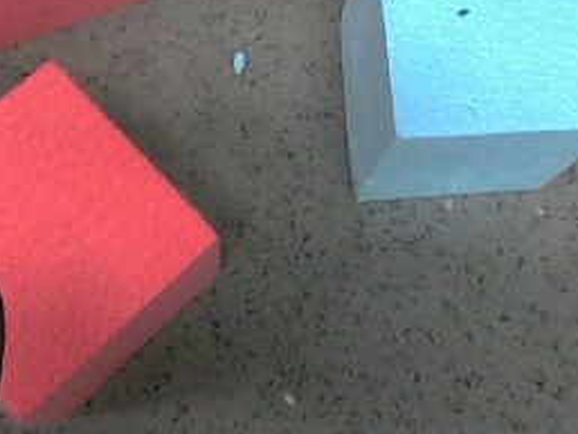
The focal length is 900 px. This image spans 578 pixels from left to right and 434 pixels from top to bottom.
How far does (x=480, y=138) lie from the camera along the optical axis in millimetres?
213

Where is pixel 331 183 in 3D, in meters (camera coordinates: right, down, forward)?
(0.013, -0.010, 0.266)

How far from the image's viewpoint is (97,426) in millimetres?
243

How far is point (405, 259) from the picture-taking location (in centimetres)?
26.3

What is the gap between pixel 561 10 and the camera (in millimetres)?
220

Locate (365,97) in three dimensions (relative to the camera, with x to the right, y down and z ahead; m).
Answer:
(0.021, -0.032, 0.240)

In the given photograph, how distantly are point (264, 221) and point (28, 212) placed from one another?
8.1cm

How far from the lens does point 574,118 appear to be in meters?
0.214

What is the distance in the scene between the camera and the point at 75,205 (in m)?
0.199

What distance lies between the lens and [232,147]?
266 millimetres

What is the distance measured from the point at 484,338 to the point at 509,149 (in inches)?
2.44

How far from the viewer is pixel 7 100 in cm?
20.3

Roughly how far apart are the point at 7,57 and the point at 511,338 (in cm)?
16.9

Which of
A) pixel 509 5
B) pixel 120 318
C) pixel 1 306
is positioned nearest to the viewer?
pixel 1 306

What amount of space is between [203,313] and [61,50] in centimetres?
9.0

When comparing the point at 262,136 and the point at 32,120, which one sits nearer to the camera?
the point at 32,120

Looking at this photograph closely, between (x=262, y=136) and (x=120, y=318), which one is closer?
(x=120, y=318)

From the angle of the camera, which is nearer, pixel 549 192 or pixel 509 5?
pixel 509 5

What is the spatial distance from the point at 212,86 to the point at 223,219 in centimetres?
4.1

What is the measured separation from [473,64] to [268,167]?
0.075 metres

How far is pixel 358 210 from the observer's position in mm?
265

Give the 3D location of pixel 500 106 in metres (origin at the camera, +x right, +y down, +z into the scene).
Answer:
(0.050, -0.026, 0.213)

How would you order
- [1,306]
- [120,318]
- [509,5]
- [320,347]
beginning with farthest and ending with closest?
[320,347] → [509,5] → [120,318] → [1,306]
